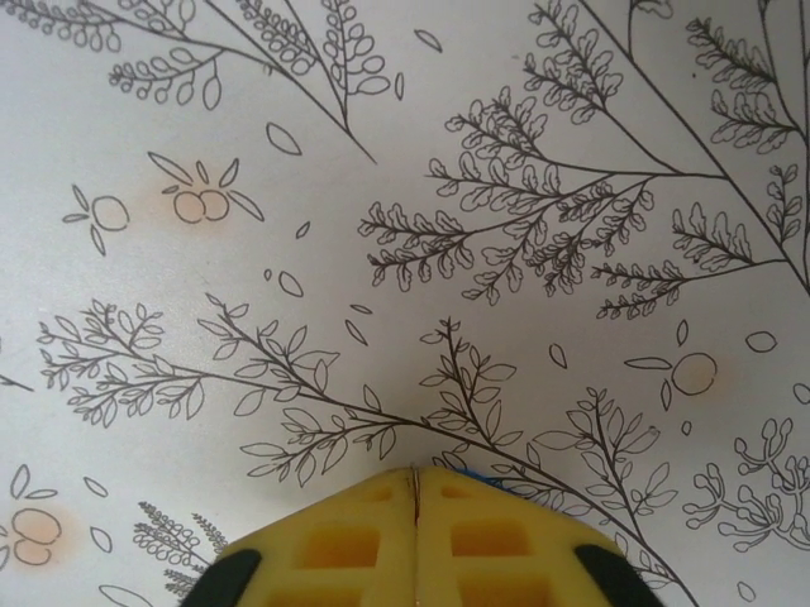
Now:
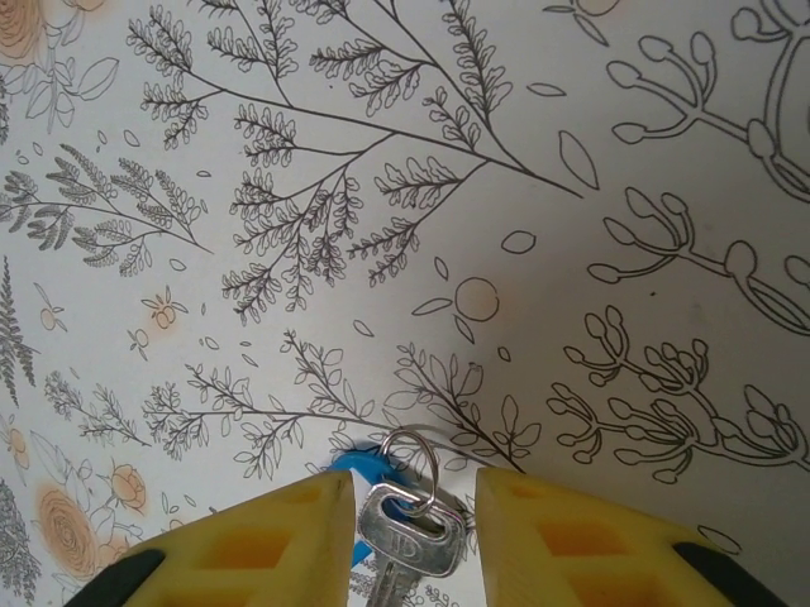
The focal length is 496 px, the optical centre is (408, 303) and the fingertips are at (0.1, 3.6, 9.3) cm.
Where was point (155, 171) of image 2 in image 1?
out of view
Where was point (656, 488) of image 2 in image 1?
[729, 554]
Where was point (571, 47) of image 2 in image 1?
out of view
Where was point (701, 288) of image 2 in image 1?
out of view
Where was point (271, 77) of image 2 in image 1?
out of view
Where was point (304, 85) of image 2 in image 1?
[663, 45]
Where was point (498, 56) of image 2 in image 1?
out of view
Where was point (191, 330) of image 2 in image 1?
[254, 250]
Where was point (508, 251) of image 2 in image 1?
[748, 344]
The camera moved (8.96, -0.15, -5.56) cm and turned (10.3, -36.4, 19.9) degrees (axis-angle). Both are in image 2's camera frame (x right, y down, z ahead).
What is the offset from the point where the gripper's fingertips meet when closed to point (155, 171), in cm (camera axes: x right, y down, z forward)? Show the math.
Same point in image 1: out of view, so can't triangulate
Estimated depth ~ 13.3 cm
Right of the camera = (x - centre x) * depth / focal length = (155 - 408) * 13.3 / 496 = -6.8 cm
Down from the camera = (y - centre y) * depth / focal length = (171 - 303) * 13.3 / 496 = -3.5 cm
From the fingertips = (right, down, depth) - fingertips = (-6.8, -3.5, 13.3) - (0.1, 3.6, 9.3) = (-6.9, -7.1, 4.0) cm
If I closed now, would that point be between the fingertips? no
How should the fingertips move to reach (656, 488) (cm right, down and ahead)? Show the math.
Same point in image 1: (729, 554)
Lens distortion: small
Corrected for the turn = (729, 554) rotated by (-10.3, 36.4, -19.9) degrees = (2426, 777)
Disparity in x = 2426 - 656 = 1770 px
Pixels from centre = 2426 - 408 = 2018 px
Depth = (focal length * move right - pixels from centre * move ahead) / disparity = (496 * 8.96 - 2018 * (-5.56)) / 1770 = (4444.16 - (-11220.08)) / 1770 = 15664.24 / 1770 = 8.8 cm
Right of the camera = (x - centre x) * depth / focal length = (656 - 408) * 8.8 / 496 = 4.4 cm
Down from the camera = (y - centre y) * depth / focal length = (488 - 303) * 8.8 / 496 = 3.3 cm
From the fingertips = (right, down, depth) - fingertips = (4.4, 3.3, 8.8) - (0.1, 3.6, 9.3) = (4.3, -0.3, -0.5) cm
If I closed now, would that point be between the fingertips? maybe
